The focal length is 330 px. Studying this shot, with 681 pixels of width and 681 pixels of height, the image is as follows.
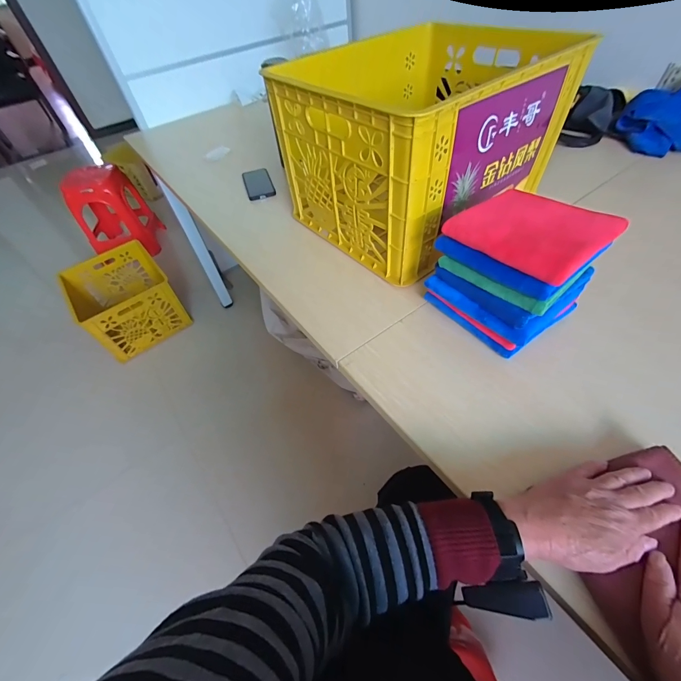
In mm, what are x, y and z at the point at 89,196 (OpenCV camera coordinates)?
(-1669, -959, 2167)

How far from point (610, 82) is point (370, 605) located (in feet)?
5.41

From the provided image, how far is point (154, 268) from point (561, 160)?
2052 millimetres

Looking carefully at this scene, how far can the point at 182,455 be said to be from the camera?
1.72 meters

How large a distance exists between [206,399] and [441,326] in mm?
1535

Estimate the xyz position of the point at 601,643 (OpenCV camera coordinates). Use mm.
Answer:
(243, 283, 303)

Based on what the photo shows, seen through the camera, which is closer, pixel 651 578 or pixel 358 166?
pixel 651 578

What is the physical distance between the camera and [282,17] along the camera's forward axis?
1.34 metres

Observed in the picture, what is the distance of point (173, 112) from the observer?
1.45m

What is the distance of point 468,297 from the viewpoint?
482 millimetres

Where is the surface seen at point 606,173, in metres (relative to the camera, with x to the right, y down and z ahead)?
(0.706, -0.443, 0.863)

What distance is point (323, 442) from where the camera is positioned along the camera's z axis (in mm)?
1422

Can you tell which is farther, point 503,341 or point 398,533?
point 503,341

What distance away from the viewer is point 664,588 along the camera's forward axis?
0.28m

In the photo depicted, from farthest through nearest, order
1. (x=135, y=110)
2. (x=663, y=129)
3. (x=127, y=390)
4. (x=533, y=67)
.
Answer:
1. (x=127, y=390)
2. (x=135, y=110)
3. (x=663, y=129)
4. (x=533, y=67)

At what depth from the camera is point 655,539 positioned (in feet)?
1.04

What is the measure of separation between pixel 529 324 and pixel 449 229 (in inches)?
6.63

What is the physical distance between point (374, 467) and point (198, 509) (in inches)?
41.30

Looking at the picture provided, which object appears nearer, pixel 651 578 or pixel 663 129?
pixel 651 578

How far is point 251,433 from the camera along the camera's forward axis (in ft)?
5.47

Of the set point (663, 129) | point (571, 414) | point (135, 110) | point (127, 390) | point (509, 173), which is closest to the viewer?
point (571, 414)

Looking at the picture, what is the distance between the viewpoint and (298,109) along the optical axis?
579 millimetres

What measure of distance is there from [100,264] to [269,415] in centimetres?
125.3
